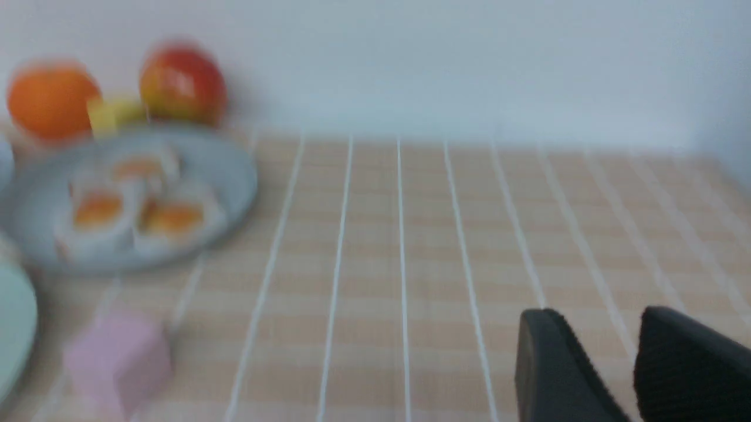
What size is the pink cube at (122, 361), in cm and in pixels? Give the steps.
Physical span ≈ 5.0 cm
Edge pixels: (88, 328), (154, 392)
Span in pixels = √((154 − 88)² + (392 − 328)²) = 92 px
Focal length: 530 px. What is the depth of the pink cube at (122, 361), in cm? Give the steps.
Depth = focal length × physical span / span in pixels = 530 × 5.0 / 92 = 28.8 cm
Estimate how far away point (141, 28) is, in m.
0.52
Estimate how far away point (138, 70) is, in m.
0.55
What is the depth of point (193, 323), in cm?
34.2
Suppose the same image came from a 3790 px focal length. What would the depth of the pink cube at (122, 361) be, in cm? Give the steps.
Depth = focal length × physical span / span in pixels = 3790 × 5.0 / 92 = 206.0 cm
